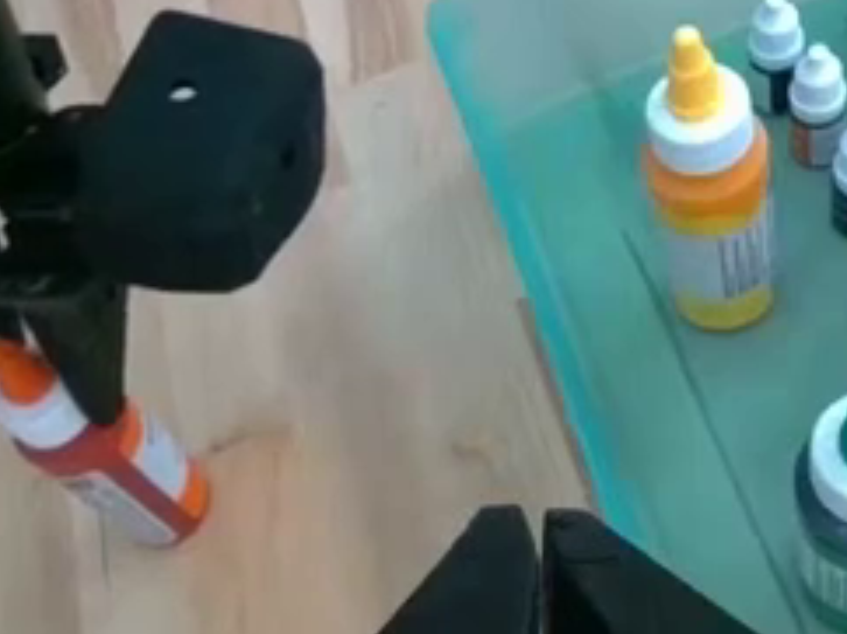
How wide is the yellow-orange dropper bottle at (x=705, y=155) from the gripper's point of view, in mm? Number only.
32
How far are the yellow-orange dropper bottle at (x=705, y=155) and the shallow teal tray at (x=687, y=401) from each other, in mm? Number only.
95
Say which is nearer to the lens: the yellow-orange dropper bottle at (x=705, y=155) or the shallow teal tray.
yellow-orange dropper bottle
